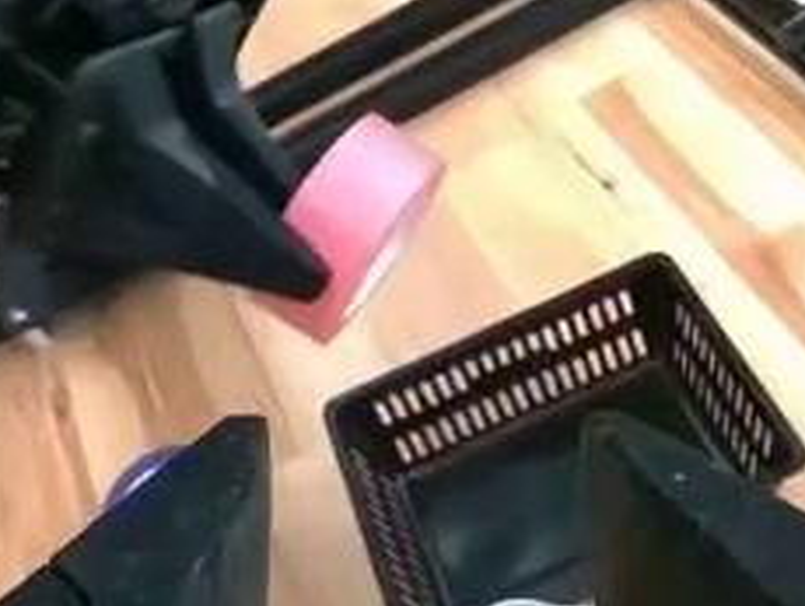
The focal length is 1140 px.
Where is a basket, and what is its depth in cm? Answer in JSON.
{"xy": [456, 436], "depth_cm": 48.1}
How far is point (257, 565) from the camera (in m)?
0.093
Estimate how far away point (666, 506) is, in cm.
8.5
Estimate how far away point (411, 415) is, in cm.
47.2
